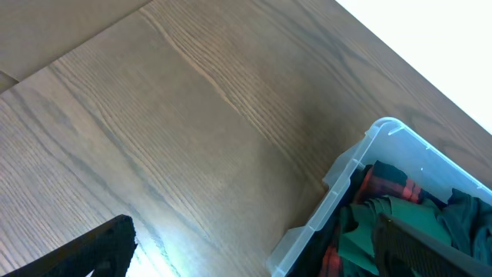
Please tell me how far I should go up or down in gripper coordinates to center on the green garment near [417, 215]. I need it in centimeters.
Down 15.3cm.
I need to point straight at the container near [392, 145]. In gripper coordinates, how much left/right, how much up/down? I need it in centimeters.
Right 21.1cm / down 9.5cm.
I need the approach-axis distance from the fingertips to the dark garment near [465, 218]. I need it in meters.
~0.161m.
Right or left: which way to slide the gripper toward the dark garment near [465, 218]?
Right.
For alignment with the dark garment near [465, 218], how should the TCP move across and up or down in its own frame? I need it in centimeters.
Right 27.0cm / down 15.1cm.
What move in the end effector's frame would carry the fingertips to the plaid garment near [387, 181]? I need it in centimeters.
Right 20.2cm / down 14.2cm / forward 22.5cm.
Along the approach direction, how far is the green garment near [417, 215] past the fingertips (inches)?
~6.7in.
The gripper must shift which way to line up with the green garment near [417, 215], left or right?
Right.
